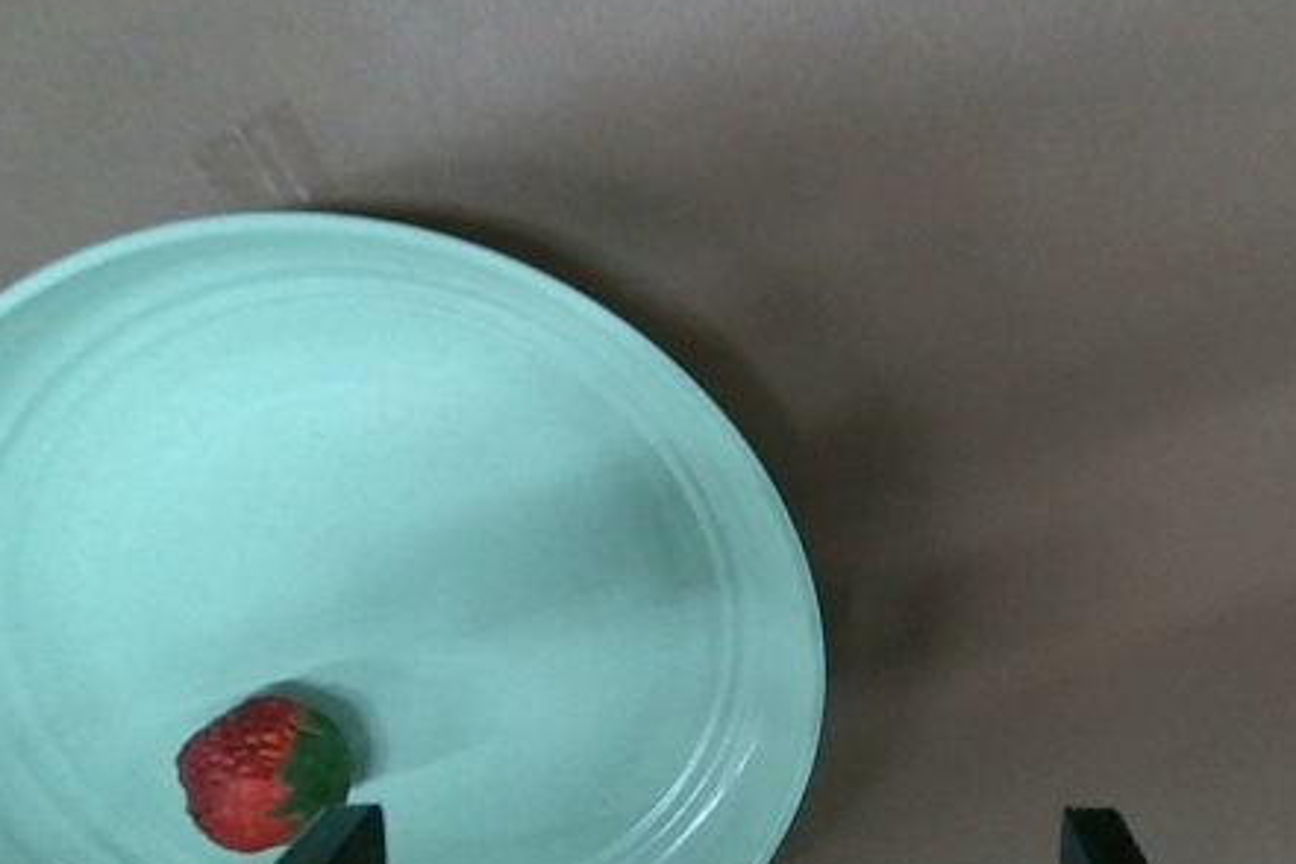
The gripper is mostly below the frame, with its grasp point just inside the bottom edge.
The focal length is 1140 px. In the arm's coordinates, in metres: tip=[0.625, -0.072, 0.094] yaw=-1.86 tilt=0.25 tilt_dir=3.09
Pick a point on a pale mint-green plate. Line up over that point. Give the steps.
Pale mint-green plate: at (351, 459)
Spot straight below the gripper: (725, 557)
Gap right in the picture ≈ -0.079 m
Gap up in the picture ≈ 0.023 m
Picture right, in the arm's axes = (cos(yaw), sin(yaw)) = (cos(-1.86), sin(-1.86)) = (-0.285, -0.958)
Picture up, in the arm's axes = (-sin(yaw), cos(yaw)) = (0.958, -0.285)
Move = gap right × picture right + gap up × picture up = -0.079 × (-0.285, -0.958) + 0.023 × (0.958, -0.285) = (0.045, 0.069) m
New position = tip + move = (0.625, -0.072) + (0.045, 0.069) = (0.670, -0.003) m
Distance to move = √(0.045² + 0.069²) = 0.082 m
Lined up already (within 0.02 m)? 0.082 ≥ 0.02, so no
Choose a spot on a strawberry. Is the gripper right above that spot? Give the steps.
Strawberry: at (271, 762)
Spot straight below the gripper: (725, 557)
Gap right in the picture ≈ -0.097 m
Gap up in the picture ≈ -0.034 m
Picture right, in the arm's axes = (cos(yaw), sin(yaw)) = (cos(-1.86), sin(-1.86)) = (-0.285, -0.958)
Picture up, in the arm's axes = (-sin(yaw), cos(yaw)) = (0.958, -0.285)
Move = gap right × picture right + gap up × picture up = -0.097 × (-0.285, -0.958) + (-0.034) × (0.958, -0.285) = (-0.005, 0.103) m
New position = tip + move = (0.625, -0.072) + (-0.005, 0.103) = (0.620, 0.031) m
Distance to move = √((-0.005)² + 0.103²) = 0.103 m
Lined up (within 0.02 m)? 0.103 ≥ 0.02, so no
